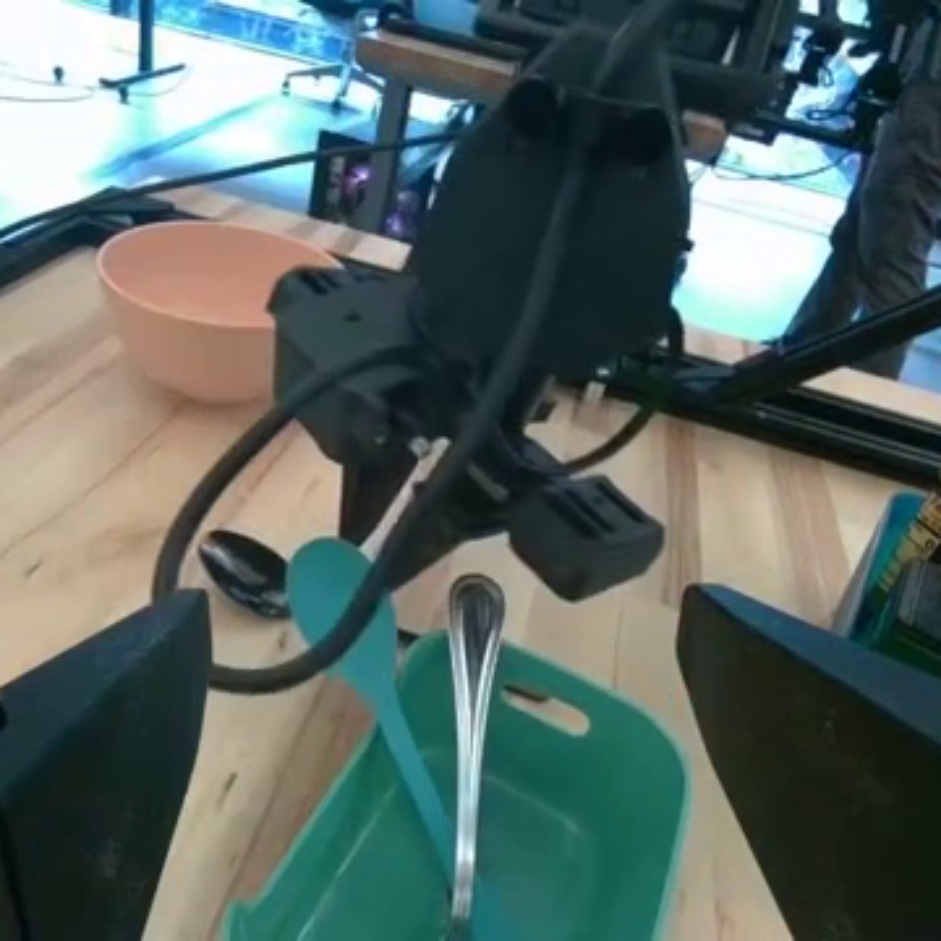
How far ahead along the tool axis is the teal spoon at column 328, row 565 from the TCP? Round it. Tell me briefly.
Roughly 18 cm.
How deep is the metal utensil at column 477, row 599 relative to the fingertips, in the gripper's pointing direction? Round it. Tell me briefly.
Still 18 cm.
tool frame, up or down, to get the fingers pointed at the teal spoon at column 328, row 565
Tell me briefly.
It's down.
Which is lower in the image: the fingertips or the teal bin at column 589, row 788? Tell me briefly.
The teal bin at column 589, row 788 is lower in the image.
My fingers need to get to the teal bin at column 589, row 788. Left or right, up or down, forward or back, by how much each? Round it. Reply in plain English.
Roughly 6 cm to the right, 15 cm down and 15 cm forward.
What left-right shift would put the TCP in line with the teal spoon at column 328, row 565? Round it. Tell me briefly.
3 cm to the left.
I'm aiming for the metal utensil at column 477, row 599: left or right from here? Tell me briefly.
right
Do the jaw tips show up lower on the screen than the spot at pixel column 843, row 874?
No.
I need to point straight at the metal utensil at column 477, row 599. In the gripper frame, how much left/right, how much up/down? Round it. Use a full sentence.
It's 2 cm to the right and 9 cm down in the gripper's frame.
